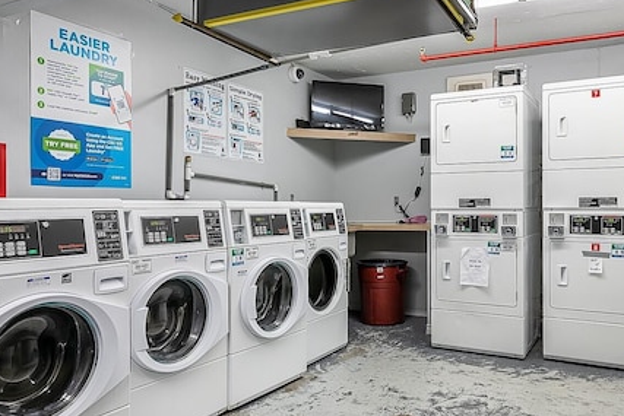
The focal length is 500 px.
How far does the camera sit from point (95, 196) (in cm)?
320

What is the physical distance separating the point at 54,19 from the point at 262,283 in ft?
6.59

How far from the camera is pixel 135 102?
11.3ft

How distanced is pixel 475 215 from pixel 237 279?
2.08m

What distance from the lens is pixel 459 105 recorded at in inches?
161

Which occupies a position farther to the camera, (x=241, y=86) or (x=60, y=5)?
(x=241, y=86)

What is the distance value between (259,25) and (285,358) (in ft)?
7.08

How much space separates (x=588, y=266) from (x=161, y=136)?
3.33m

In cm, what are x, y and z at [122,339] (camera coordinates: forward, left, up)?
(222, 81, -56)

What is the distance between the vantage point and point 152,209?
2.64 m

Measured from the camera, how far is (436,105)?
4196mm

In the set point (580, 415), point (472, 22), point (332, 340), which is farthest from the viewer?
point (332, 340)

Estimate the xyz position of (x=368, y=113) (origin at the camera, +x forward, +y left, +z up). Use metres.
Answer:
(5.46, -0.64, 1.06)

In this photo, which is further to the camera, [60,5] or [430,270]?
[430,270]

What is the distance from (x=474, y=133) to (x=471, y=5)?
1.91 metres

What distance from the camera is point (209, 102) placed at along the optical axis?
4033 mm

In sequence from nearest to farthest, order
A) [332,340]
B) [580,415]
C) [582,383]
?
1. [580,415]
2. [582,383]
3. [332,340]

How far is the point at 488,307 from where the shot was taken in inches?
156

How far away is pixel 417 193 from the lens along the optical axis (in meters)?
5.42

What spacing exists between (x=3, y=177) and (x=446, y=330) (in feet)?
10.9

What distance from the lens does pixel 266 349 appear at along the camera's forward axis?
128 inches

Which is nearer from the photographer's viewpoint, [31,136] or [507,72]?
[31,136]

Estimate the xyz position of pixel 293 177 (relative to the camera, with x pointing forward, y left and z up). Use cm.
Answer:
(511, 18, 32)
